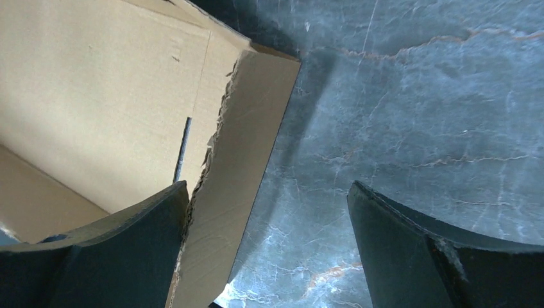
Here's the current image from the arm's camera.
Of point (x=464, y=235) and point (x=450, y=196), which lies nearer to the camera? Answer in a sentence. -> Point (x=464, y=235) is nearer.
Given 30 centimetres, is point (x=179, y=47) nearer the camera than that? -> yep
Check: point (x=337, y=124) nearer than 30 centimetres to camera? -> yep
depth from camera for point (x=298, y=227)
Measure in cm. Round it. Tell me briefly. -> About 18 centimetres.
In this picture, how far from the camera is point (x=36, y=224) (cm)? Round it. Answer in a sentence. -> The depth is 22 centimetres.
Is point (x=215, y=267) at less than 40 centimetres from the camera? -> yep
